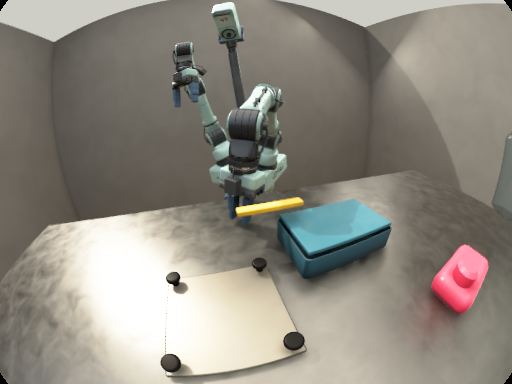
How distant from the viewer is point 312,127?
2.199 m

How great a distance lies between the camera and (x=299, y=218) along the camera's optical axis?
1.208 feet

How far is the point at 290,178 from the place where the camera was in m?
2.382

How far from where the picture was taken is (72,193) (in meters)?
1.629

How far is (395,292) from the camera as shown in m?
0.230

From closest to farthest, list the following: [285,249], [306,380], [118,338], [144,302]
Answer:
[306,380] < [118,338] < [144,302] < [285,249]

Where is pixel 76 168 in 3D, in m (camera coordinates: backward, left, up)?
(-1.557, 2.196, 0.287)

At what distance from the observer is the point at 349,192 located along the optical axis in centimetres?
61.8

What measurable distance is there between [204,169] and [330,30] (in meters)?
2.486

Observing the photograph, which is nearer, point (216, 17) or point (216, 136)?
point (216, 17)

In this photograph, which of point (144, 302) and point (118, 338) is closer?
point (118, 338)

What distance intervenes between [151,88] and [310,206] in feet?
6.440

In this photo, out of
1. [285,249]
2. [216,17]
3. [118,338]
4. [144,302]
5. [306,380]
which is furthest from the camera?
[216,17]

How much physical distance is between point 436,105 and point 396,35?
1.102 metres

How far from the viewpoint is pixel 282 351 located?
0.172 m

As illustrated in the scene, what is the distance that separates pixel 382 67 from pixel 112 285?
3.235 metres

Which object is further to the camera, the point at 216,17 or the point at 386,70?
the point at 386,70

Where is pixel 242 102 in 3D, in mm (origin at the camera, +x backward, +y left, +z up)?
(-925, 72, 475)

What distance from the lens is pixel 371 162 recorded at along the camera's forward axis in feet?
8.380

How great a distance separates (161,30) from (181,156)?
1487 millimetres

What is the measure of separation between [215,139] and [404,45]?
2.642m

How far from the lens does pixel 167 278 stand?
26.5 centimetres

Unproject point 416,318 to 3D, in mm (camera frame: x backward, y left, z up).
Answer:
(-170, -251, -198)
